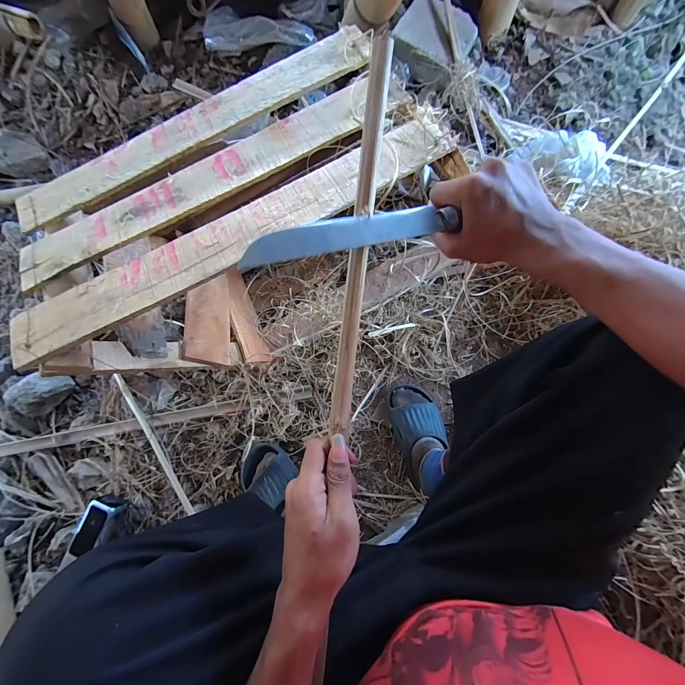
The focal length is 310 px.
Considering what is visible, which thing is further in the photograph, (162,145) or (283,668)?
(162,145)

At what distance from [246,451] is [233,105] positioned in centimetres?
61.8

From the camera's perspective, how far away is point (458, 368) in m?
0.71

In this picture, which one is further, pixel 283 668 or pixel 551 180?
pixel 551 180

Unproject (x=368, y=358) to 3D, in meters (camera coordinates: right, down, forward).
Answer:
(0.060, 0.036, 0.711)

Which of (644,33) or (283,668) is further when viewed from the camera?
(644,33)

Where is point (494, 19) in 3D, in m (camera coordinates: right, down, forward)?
(0.456, -0.970, 0.919)

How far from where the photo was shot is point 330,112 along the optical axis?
452mm

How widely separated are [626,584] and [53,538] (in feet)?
3.39

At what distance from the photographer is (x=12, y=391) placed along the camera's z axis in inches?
24.25

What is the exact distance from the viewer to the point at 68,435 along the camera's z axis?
0.63m

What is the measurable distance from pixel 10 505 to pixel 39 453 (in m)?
0.11

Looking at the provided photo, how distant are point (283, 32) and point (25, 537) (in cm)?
133.0

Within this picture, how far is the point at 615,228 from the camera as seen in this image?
586mm

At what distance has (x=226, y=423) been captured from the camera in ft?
2.14

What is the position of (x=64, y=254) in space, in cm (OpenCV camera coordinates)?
(-38.4, -12.2, 42.3)

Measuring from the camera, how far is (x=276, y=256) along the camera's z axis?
0.23 meters

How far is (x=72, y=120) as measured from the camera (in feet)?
2.78

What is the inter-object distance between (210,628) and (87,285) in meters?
0.39

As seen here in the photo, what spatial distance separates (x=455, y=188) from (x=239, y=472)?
2.079ft

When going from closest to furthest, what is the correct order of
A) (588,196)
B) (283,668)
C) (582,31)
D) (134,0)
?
1. (283,668)
2. (588,196)
3. (134,0)
4. (582,31)

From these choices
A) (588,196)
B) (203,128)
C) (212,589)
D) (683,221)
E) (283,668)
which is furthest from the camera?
(588,196)

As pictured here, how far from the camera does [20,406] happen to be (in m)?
0.62
